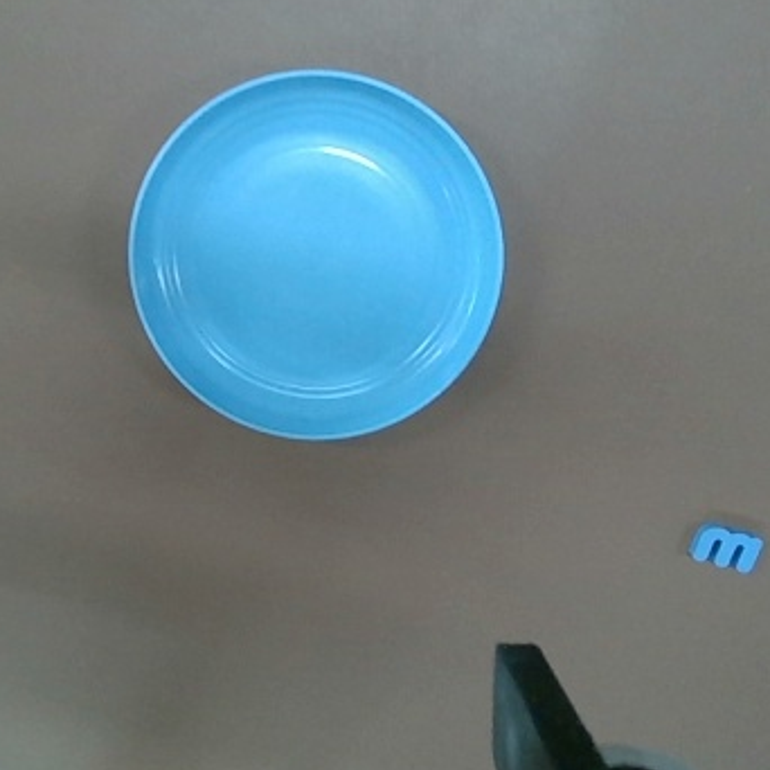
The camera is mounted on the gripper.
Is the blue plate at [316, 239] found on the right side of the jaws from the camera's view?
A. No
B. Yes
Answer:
B. Yes
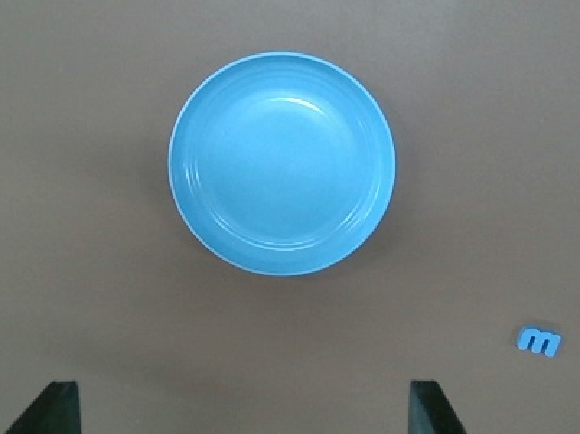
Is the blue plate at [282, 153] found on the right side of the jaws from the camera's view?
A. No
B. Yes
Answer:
B. Yes
